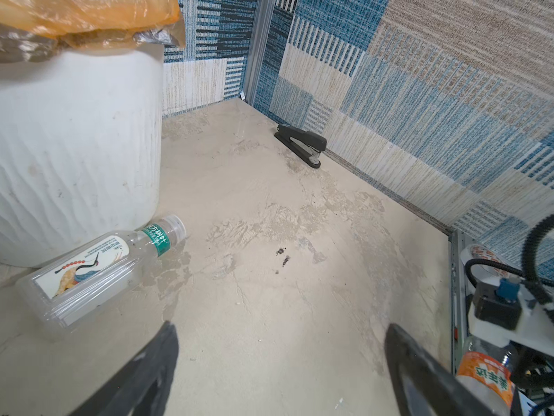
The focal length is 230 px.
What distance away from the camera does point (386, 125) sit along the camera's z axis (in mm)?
590

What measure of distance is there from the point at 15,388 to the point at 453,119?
30.50 inches

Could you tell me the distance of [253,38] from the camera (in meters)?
0.657

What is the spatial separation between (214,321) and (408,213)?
528mm

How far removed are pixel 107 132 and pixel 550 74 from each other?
688 mm

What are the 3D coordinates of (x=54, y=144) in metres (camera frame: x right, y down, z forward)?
(-0.176, -0.047, 0.186)

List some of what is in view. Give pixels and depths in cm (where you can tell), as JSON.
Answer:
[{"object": "black stapler", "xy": [301, 144], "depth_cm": 60.4}, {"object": "white ribbed bin", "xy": [52, 144], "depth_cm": 18.5}, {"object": "green neck band", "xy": [156, 239]}]

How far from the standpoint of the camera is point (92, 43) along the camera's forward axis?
157 mm

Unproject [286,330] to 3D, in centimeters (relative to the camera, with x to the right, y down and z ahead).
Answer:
(1.3, 15.7, 32.3)

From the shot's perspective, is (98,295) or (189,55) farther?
(189,55)

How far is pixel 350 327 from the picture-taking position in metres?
0.353

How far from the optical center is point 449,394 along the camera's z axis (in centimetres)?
6.5

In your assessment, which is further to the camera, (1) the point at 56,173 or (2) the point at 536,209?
(2) the point at 536,209

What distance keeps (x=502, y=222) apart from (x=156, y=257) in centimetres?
74.6

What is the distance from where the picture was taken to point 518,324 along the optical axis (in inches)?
9.50

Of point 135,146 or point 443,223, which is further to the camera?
point 443,223

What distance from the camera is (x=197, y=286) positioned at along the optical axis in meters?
0.325

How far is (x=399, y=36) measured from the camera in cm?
49.2
